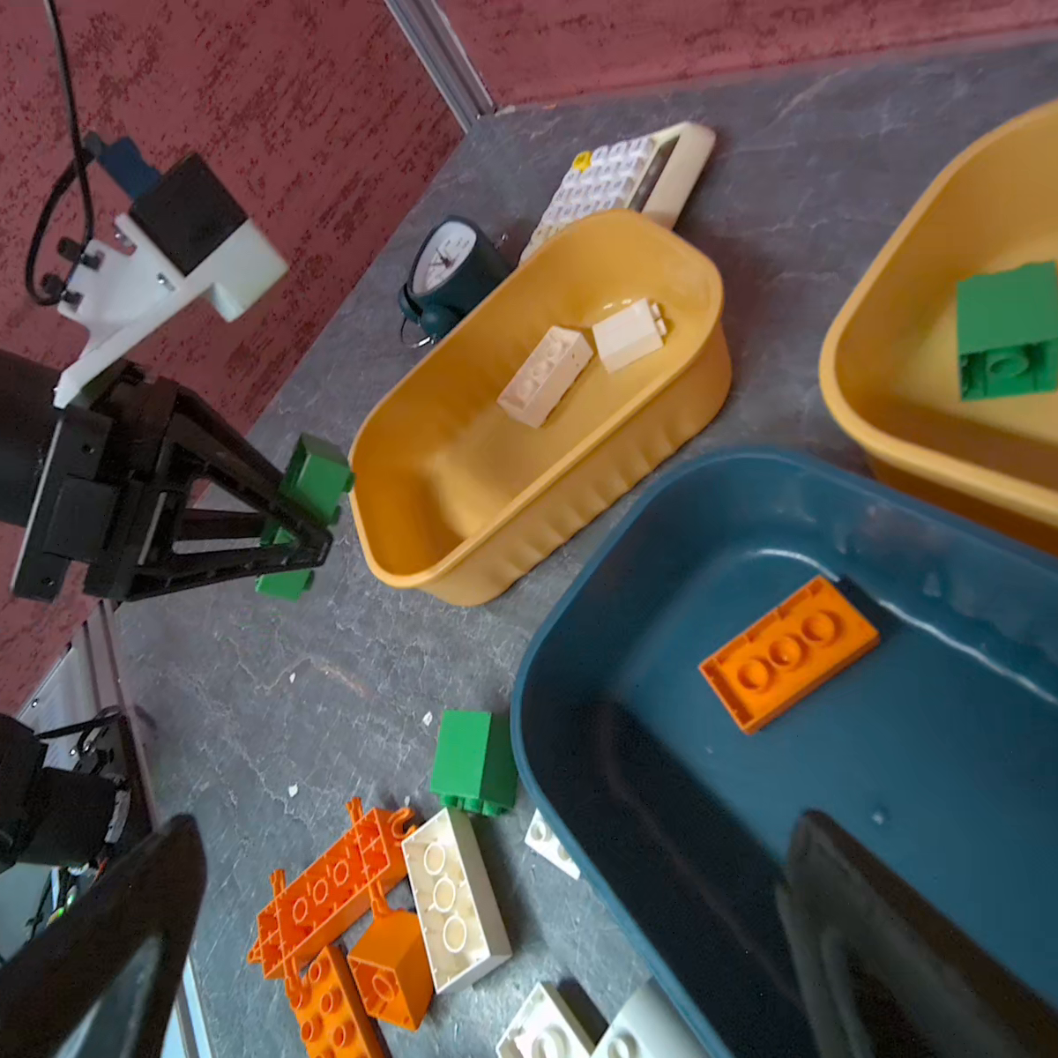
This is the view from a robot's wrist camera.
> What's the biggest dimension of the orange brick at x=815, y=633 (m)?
0.064 m
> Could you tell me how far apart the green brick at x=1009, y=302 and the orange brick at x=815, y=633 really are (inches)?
5.8 in
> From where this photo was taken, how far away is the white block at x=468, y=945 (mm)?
265 mm
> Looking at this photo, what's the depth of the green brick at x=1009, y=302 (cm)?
24.0 cm
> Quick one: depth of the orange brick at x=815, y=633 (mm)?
249 mm
